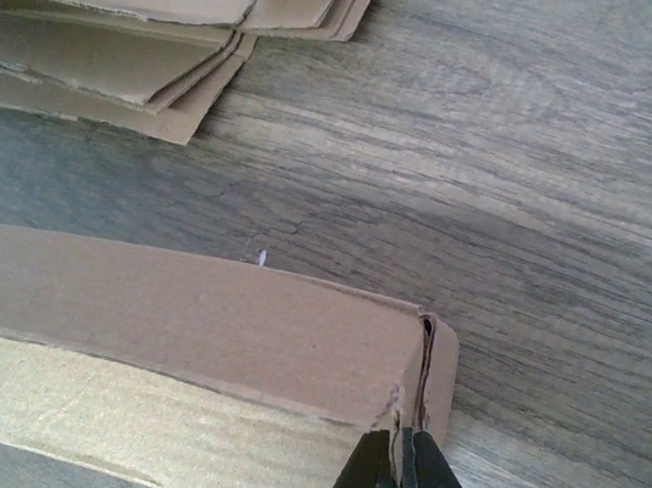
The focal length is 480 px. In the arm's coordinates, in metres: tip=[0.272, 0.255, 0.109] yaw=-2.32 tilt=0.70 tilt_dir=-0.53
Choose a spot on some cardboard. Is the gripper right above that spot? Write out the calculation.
Cardboard: at (223, 383)
Going straight down, the gripper lands at: (395, 461)
Offset right in the picture ~ -0.050 m
Offset up in the picture ~ 0.017 m
Picture right, in the arm's axes = (cos(yaw), sin(yaw)) = (cos(-2.32), sin(-2.32)) = (-0.681, -0.732)
Picture up, in the arm's axes = (-sin(yaw), cos(yaw)) = (0.732, -0.681)
Move = offset right * picture right + offset up * picture up = -0.050 * (-0.681, -0.732) + 0.017 * (0.732, -0.681) = (0.046, 0.025) m
Goal = tip + move = (0.272, 0.255) + (0.046, 0.025) = (0.318, 0.280) m
Distance to move = sqrt(0.046**2 + 0.025**2) = 0.052 m
Lined up (within 0.02 m)? 0.052 >= 0.02, so no
